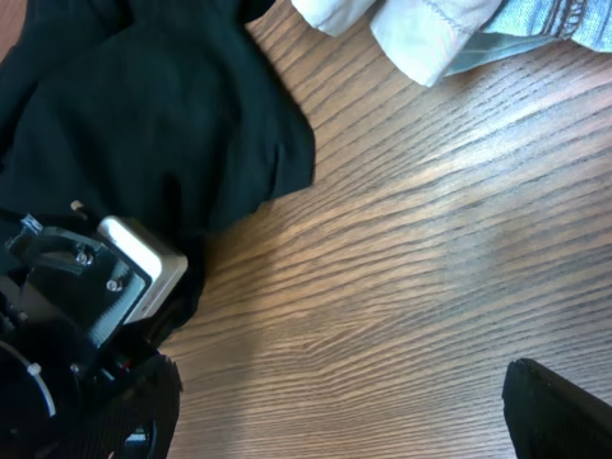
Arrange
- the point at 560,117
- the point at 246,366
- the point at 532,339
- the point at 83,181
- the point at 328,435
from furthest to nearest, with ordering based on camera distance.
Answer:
the point at 246,366 → the point at 328,435 → the point at 83,181 → the point at 532,339 → the point at 560,117

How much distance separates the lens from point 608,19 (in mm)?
139

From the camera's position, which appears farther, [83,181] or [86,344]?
[83,181]

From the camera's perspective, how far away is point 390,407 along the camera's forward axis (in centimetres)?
24.7

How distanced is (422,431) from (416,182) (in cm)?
14.6

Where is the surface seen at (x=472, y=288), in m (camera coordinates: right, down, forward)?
(0.086, 0.031, 0.207)

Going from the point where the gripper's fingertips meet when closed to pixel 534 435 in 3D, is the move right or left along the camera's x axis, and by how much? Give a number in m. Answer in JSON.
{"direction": "right", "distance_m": 0.037}

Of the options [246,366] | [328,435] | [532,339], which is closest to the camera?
[532,339]

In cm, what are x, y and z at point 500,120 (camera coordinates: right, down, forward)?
(9.1, -5.1, 18.6)

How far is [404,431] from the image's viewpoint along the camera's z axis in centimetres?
24.5

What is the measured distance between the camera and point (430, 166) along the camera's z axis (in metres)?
0.208

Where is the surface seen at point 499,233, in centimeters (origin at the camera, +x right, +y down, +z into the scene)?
(9.5, 0.2, 19.5)

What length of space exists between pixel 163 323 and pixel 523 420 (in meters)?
0.231

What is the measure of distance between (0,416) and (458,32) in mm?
249

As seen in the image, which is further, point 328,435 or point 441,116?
point 328,435

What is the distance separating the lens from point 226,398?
32.8cm

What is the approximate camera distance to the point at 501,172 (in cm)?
18.9

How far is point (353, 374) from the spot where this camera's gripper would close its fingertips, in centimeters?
17.4

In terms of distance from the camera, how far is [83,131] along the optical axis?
0.259 meters

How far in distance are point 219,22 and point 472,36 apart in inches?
6.23

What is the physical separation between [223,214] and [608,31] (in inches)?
8.46

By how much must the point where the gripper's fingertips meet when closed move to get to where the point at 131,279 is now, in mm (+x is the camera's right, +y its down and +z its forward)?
(-88, -11, 104)

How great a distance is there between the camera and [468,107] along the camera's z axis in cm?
19.2

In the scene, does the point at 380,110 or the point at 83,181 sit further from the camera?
the point at 83,181

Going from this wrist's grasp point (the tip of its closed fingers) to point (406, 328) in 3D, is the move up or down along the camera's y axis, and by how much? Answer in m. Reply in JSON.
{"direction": "down", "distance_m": 0.022}

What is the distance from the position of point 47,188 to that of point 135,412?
22.9 cm

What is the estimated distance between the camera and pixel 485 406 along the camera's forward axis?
21.4 cm
